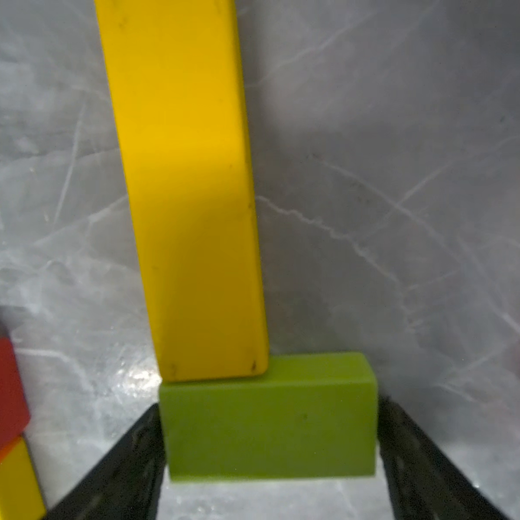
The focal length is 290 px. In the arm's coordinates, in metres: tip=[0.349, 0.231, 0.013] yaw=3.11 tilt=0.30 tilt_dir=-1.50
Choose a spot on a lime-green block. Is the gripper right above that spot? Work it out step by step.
Lime-green block: at (268, 419)
Going straight down, the gripper lands at: (262, 421)
Gap right in the image ≈ 0.002 m
Gap up in the image ≈ 0.010 m
Image right, in the arm's axes = (cos(yaw), sin(yaw)) = (cos(3.11), sin(3.11)) = (-1.000, 0.032)
Image up, in the arm's axes = (-sin(yaw), cos(yaw)) = (-0.032, -1.000)
Move = gap right * image right + gap up * image up = 0.002 * (-1.000, 0.032) + 0.010 * (-0.032, -1.000) = (-0.002, -0.010) m
Target = tip + move = (0.349, 0.231) + (-0.002, -0.010) = (0.347, 0.221) m
Length of the move = sqrt((-0.002)^2 + (-0.010)^2) = 0.010 m
Lined up (within 0.02 m)? 0.010 < 0.02, so yes
